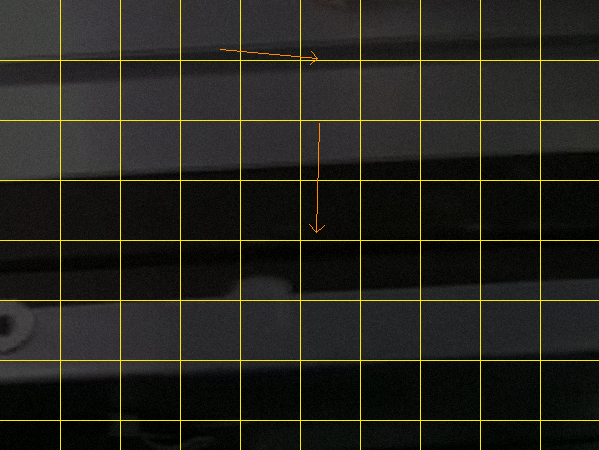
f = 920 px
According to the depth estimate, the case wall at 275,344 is 80 millimeters from the camera.
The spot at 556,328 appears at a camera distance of 81 millimeters.
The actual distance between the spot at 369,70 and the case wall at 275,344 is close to 215 millimeters.
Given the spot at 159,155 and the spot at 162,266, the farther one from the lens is the spot at 159,155.
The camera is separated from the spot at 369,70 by 285 millimeters.
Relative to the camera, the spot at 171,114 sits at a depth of 279 millimeters.
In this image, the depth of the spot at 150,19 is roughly 290 millimeters.
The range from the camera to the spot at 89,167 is 271 millimeters.
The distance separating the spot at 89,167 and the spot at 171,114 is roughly 30 millimeters.
